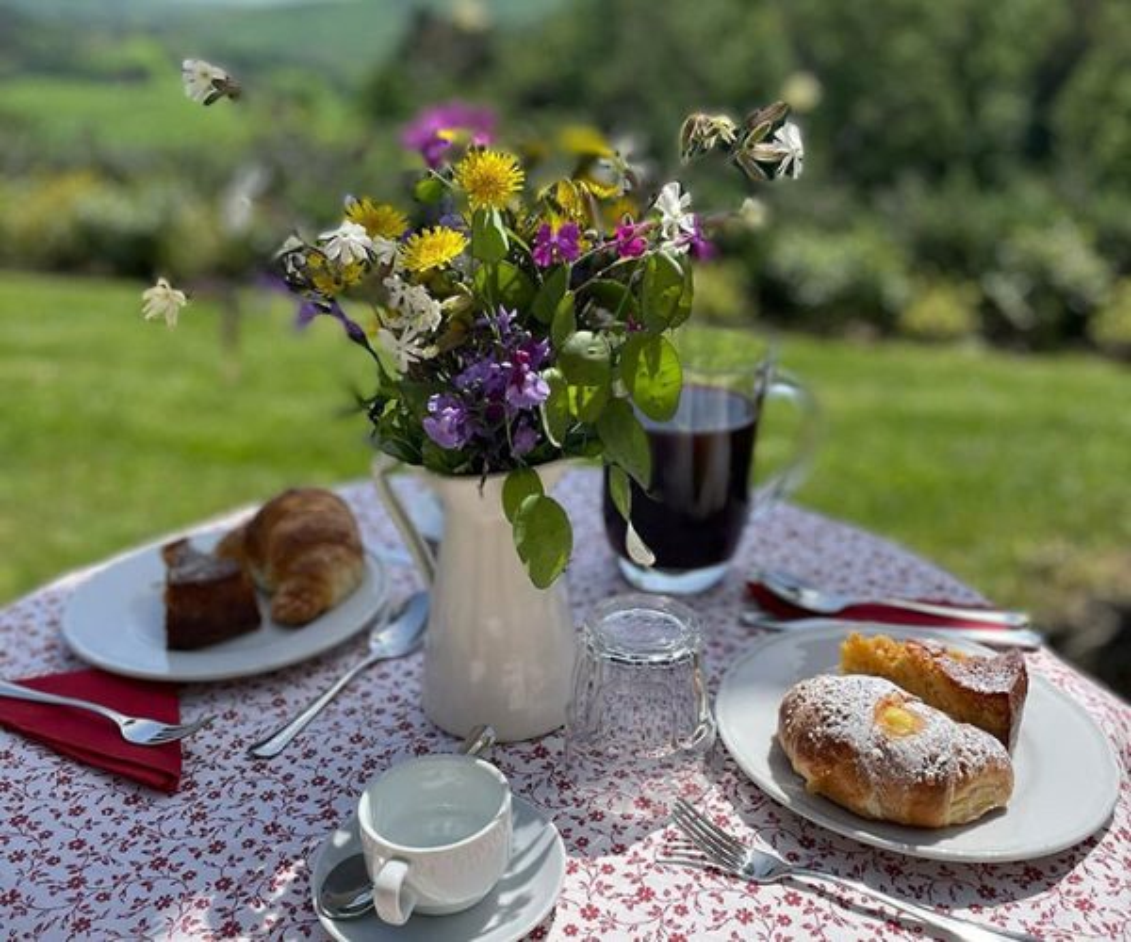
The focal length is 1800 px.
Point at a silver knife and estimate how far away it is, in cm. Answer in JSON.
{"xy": [905, 630], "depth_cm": 112.9}
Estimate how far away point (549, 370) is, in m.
0.90
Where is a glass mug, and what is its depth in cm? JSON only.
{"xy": [709, 464], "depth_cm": 115.3}
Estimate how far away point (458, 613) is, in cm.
100.9
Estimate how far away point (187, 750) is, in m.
1.02
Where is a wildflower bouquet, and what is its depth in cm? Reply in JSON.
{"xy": [524, 308], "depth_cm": 93.5}
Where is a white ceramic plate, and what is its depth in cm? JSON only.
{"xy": [1009, 833], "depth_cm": 92.9}
